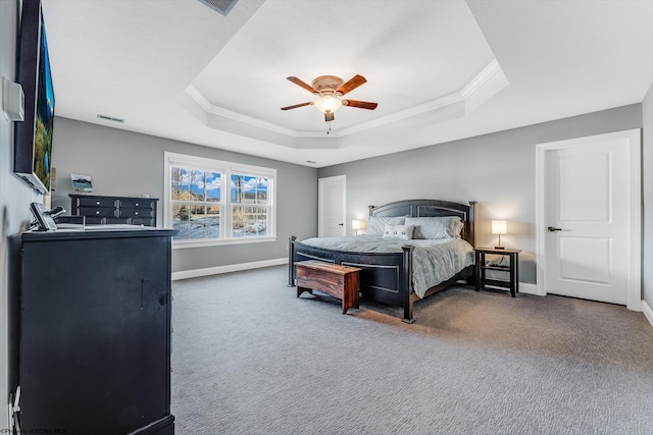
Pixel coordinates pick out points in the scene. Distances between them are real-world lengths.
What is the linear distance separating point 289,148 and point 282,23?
3056 mm

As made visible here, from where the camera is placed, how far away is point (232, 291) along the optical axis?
4.16 metres

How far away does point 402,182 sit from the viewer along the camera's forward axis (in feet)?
18.8

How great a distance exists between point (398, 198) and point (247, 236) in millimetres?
3227

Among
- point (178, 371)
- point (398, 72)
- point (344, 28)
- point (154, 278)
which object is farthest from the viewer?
point (398, 72)

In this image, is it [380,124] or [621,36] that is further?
[380,124]

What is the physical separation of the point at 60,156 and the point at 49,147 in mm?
2521

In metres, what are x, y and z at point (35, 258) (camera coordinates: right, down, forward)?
(-1.08, 0.15, 1.07)

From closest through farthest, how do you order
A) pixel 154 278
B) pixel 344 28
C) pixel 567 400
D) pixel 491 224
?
pixel 154 278
pixel 567 400
pixel 344 28
pixel 491 224

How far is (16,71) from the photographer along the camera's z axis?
113 cm

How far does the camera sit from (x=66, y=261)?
1.12 m

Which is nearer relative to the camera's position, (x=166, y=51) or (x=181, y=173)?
(x=166, y=51)

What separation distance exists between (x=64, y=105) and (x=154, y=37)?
227cm

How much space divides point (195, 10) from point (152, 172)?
3.48m

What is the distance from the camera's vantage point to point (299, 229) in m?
7.06

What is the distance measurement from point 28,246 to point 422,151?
544 cm

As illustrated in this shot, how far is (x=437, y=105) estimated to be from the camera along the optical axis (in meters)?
4.07

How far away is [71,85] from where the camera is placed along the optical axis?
2959mm

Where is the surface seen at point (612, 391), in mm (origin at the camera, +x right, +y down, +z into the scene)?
(1790, 1091, 1797)

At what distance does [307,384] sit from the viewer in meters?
1.90

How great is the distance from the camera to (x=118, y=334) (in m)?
1.23

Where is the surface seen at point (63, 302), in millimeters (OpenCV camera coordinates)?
(-1011, 326, 1105)

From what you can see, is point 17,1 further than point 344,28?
No
